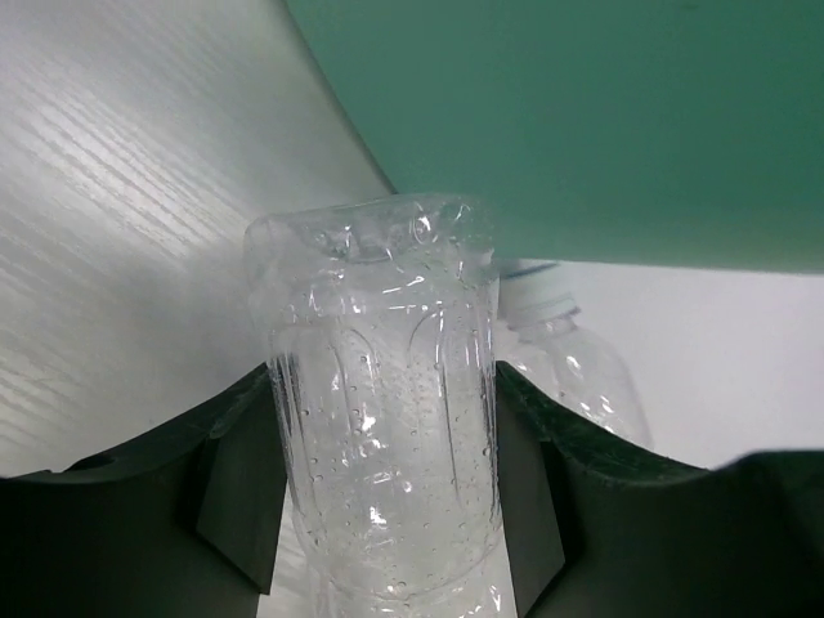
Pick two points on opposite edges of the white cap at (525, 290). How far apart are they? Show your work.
Real size ≈ 2.9 cm
Edges: (500, 296), (567, 283)
Apparent size = √((567 − 500)² + (296 − 283)²) = 68 px
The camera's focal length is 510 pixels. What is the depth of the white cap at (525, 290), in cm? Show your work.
Distance = focal length × real size / apparent size = 510 × 2.9 / 68 = 21.8 cm
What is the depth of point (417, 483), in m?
0.152
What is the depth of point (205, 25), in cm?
16.8
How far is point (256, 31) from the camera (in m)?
0.176
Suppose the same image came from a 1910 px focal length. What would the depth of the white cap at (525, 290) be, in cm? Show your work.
Distance = focal length × real size / apparent size = 1910 × 2.9 / 68 = 81.5 cm
